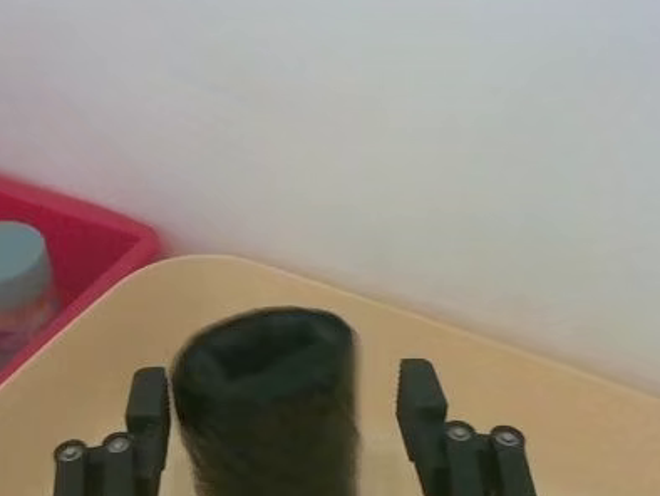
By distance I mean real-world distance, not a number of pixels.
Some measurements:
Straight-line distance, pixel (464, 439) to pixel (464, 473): 10 mm.
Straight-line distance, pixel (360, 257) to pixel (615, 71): 137 mm.
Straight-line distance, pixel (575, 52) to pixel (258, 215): 166 mm.
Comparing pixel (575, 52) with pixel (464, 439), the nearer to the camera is pixel (464, 439).
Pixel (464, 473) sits 145 mm from the camera.
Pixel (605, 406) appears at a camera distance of 286 mm.
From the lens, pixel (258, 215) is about 338 mm away.
